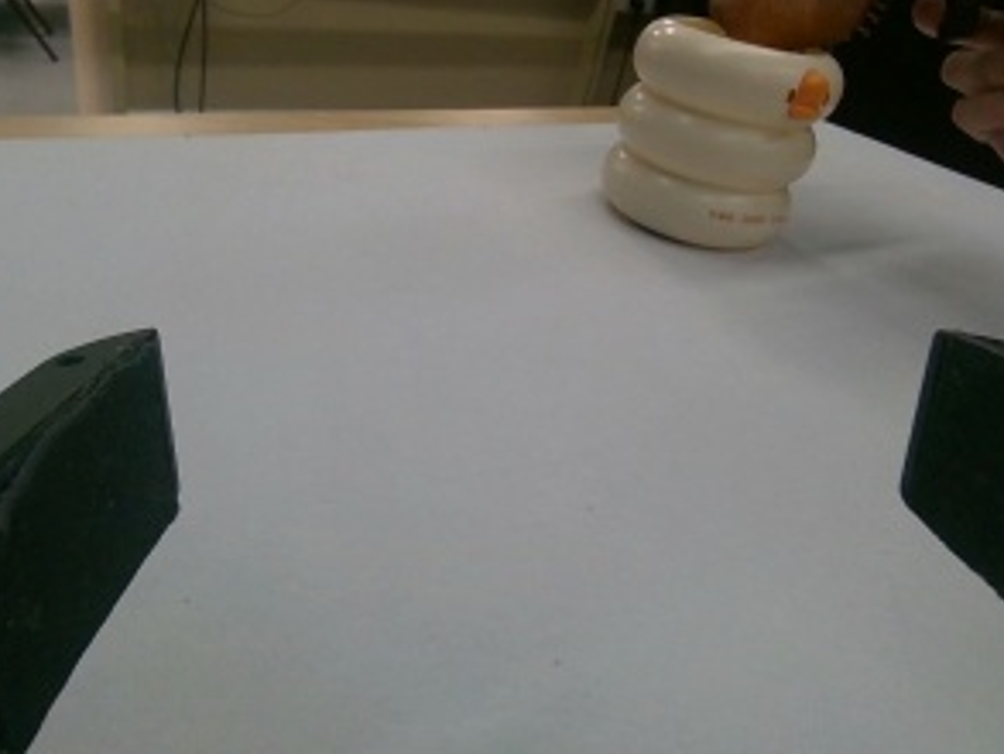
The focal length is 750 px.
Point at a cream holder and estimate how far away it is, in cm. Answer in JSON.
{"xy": [728, 97], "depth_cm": 34.5}
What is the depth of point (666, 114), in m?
0.366
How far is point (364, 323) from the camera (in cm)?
27.4
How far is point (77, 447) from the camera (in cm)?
7.1
